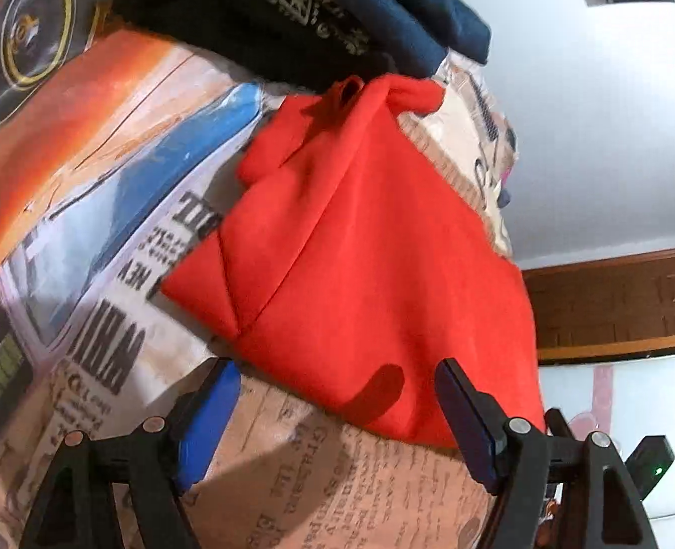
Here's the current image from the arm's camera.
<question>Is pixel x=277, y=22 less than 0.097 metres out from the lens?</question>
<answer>nope</answer>
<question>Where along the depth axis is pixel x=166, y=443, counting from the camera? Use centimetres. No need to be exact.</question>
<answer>approx. 6 centimetres</answer>
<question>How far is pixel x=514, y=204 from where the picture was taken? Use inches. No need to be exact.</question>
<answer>approx. 69 inches</answer>
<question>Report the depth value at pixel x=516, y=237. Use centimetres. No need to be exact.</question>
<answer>approx. 199 centimetres</answer>
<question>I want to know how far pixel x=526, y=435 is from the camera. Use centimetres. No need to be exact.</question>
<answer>approx. 6 centimetres</answer>
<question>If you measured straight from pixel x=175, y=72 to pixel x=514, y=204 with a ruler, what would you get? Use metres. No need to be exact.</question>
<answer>approx. 2.06 metres</answer>
